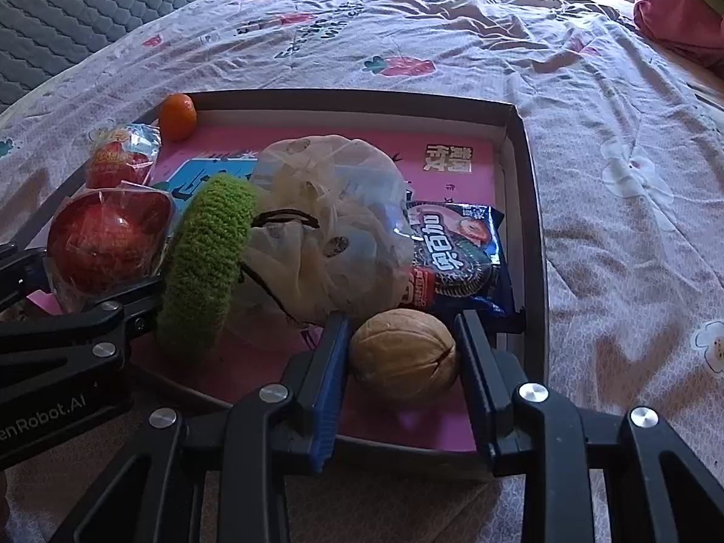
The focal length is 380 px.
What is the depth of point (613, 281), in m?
0.168
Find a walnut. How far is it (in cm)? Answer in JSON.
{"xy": [402, 354], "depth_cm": 9.9}
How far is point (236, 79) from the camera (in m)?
0.356
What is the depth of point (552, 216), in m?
0.205
